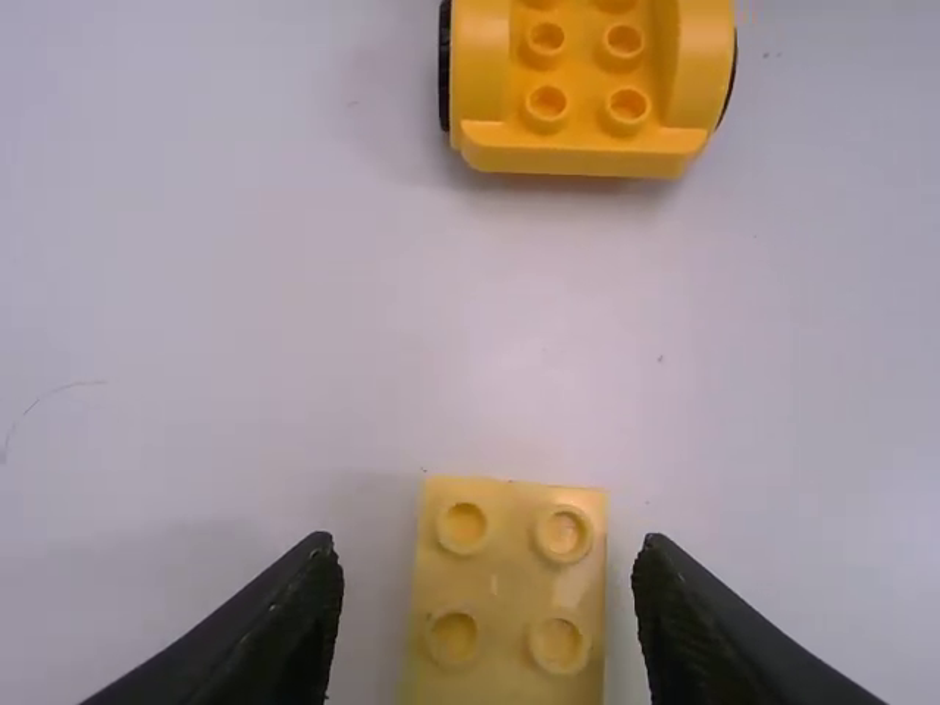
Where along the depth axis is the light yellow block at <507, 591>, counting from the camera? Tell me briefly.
It's roughly 9 cm from the lens.

